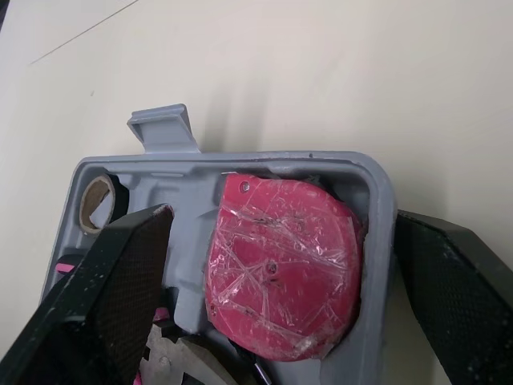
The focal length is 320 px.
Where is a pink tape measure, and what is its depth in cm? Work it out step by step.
Pixel: (280, 265)
Edges: (267, 358), (300, 181)
Size in the image = √((300 − 267)² + (358 − 181)²) = 180 px
Real size ≈ 5.6 cm
Depth = focal length × real size / size in the image = 320 × 5.6 / 180 = 10.0 cm
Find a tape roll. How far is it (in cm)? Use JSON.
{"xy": [98, 201], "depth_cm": 19.9}
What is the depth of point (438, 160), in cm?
9.9
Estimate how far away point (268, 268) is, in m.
0.102
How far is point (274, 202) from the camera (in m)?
0.106
